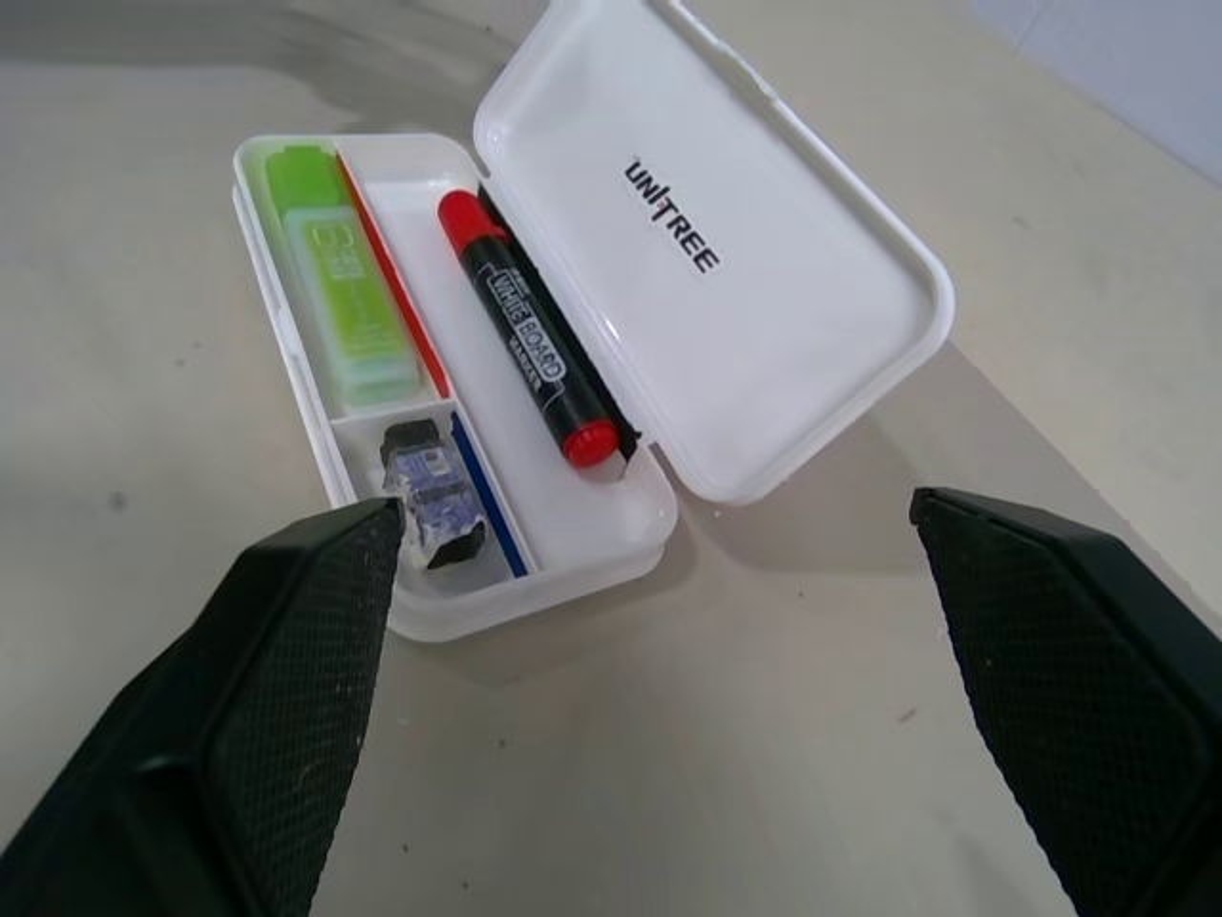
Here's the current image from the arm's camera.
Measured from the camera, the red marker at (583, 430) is 21.7 cm away.
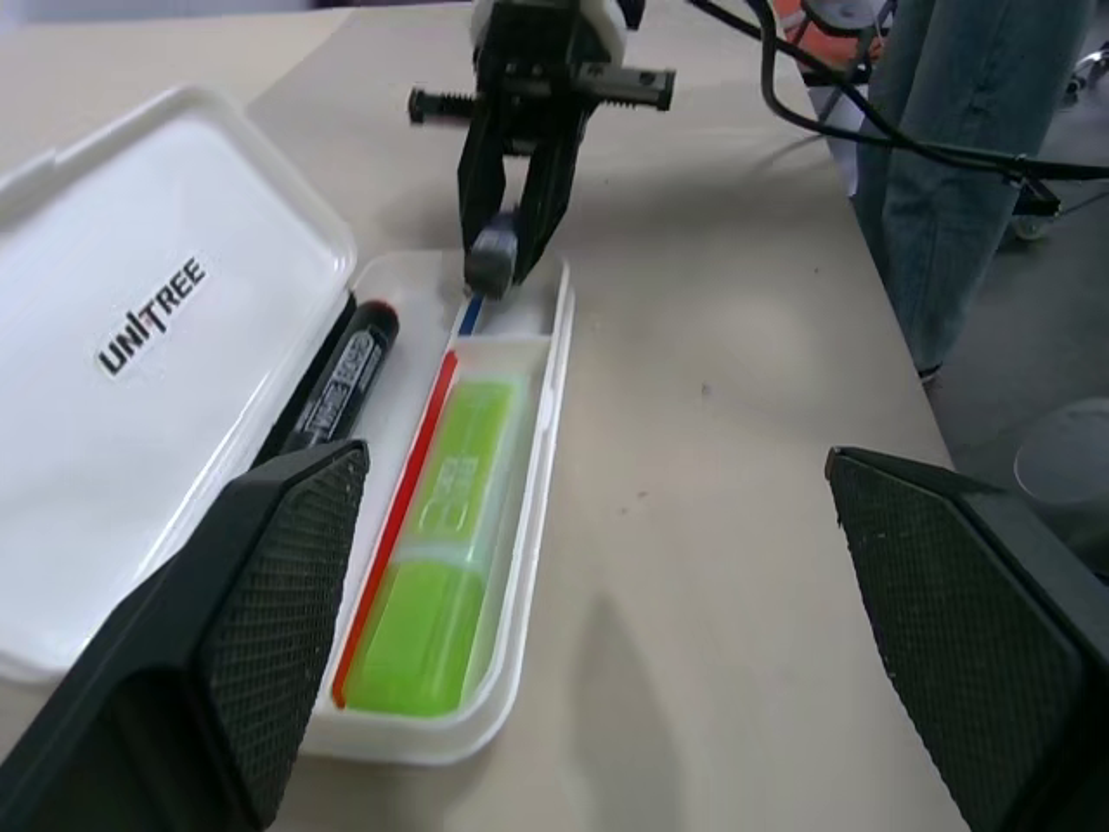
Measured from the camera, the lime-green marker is 15.5 cm away.
